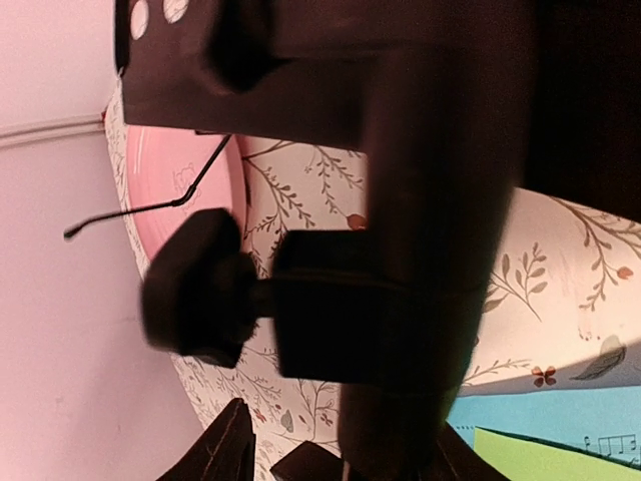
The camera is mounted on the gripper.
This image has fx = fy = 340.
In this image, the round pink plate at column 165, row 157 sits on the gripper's left.
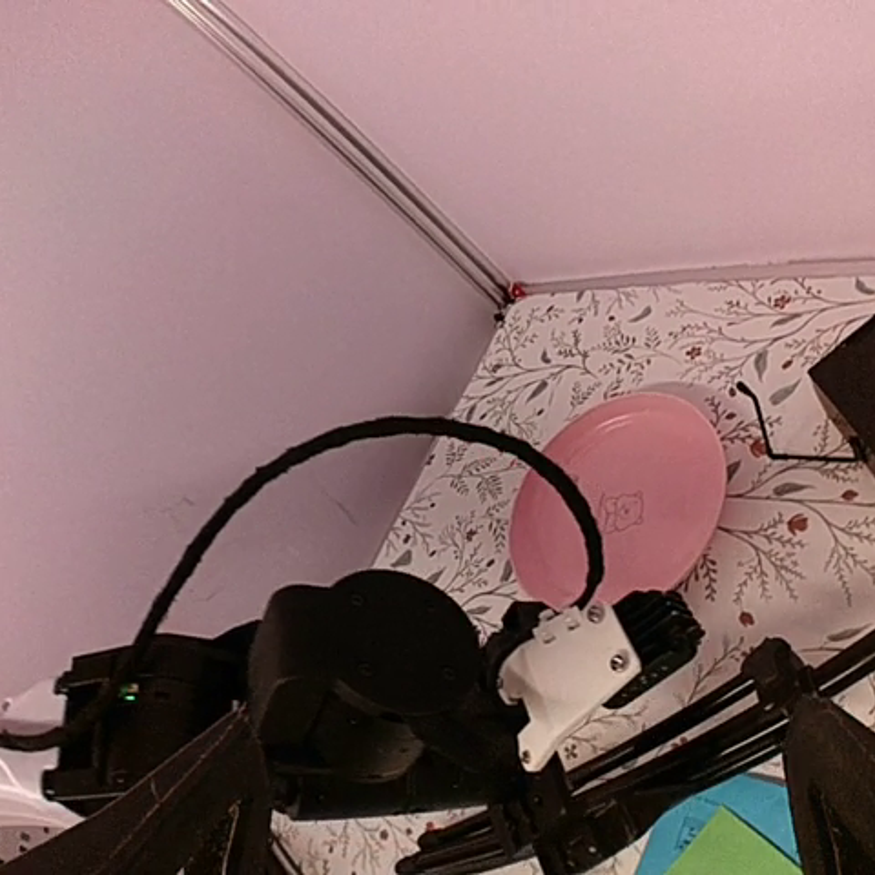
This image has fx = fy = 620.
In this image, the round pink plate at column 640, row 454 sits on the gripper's right.
